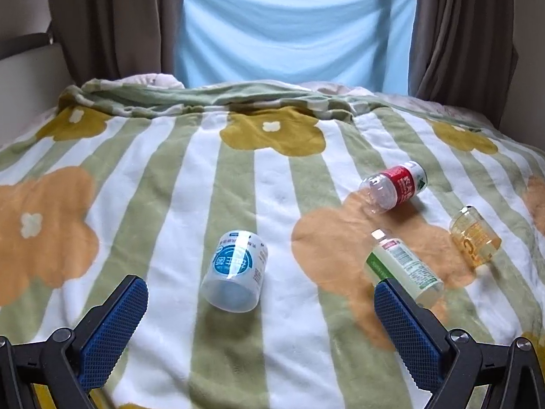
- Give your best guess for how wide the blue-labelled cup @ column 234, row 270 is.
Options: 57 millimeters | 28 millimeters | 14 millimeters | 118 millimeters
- 57 millimeters
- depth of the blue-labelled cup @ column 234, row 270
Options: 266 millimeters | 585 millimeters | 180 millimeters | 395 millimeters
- 266 millimeters
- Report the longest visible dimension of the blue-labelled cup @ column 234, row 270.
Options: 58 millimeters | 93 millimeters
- 93 millimeters
